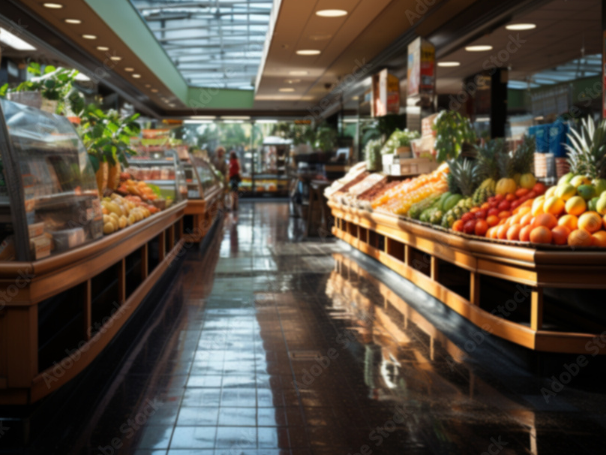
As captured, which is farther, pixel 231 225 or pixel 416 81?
pixel 231 225

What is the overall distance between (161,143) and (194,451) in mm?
8034

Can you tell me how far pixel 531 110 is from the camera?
40.8 ft

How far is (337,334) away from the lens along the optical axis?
4.73 m

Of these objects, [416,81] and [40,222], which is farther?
[416,81]

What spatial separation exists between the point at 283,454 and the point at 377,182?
6.33 metres

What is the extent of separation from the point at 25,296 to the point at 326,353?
2.13 meters

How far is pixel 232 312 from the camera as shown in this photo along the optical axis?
17.7 feet

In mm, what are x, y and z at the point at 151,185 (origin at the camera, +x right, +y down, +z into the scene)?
(-1824, -500, 7537)

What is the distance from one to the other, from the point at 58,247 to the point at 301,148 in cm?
1481

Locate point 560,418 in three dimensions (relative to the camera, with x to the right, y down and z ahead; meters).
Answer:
(1.26, 0.94, 3.18)

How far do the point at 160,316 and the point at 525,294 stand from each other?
112 inches

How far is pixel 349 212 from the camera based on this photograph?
910 cm

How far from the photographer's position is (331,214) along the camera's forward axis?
11.8 metres

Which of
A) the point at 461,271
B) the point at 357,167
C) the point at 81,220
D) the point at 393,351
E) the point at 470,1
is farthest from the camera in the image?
the point at 357,167

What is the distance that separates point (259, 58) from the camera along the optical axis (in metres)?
17.2

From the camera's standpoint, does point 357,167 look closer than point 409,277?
No

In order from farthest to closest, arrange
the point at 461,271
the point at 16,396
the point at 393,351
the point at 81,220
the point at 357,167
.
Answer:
the point at 357,167, the point at 461,271, the point at 393,351, the point at 81,220, the point at 16,396

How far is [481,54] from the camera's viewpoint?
393 inches

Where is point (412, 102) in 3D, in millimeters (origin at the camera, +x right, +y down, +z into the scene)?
(1477, -1695, 8656)

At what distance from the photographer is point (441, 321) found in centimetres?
522

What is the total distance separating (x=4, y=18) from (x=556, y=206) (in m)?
6.58

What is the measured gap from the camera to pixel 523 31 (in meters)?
8.28
